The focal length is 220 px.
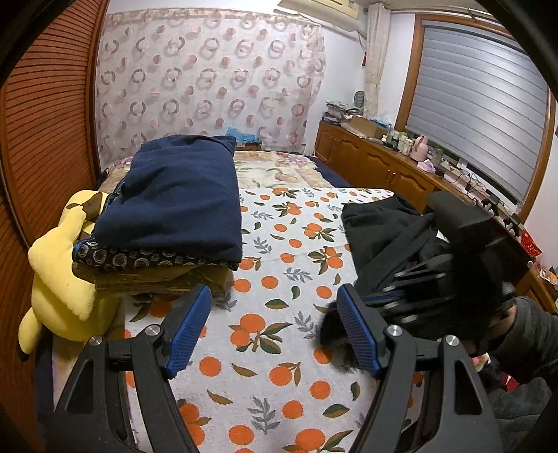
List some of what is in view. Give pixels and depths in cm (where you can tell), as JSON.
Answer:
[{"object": "sheet", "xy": [279, 272], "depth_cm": 27.0}, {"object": "low cabinet", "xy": [384, 167], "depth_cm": 146.4}, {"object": "yellow plush toy", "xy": [59, 279]}]

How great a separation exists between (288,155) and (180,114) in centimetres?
106.4

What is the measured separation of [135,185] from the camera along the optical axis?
7.88 inches

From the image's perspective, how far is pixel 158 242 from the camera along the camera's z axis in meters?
0.17

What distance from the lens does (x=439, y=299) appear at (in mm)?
127

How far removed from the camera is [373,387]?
15.8 cm

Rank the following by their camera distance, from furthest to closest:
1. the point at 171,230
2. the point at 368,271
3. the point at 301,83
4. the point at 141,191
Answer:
the point at 301,83
the point at 368,271
the point at 141,191
the point at 171,230

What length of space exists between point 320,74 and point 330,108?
0.40m

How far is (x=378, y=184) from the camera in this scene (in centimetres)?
155.6

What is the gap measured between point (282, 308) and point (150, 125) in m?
1.99

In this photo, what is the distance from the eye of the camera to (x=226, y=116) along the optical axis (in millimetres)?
1741

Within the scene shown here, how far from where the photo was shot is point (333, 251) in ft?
1.04

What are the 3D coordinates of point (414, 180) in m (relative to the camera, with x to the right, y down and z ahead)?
(0.977, -0.382, 1.238)

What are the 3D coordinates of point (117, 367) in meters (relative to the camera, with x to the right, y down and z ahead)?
(-0.062, 0.052, 0.056)

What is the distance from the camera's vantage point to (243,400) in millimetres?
141

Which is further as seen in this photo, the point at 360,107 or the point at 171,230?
the point at 360,107

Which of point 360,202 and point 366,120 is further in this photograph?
point 366,120

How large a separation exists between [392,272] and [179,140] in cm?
36.2
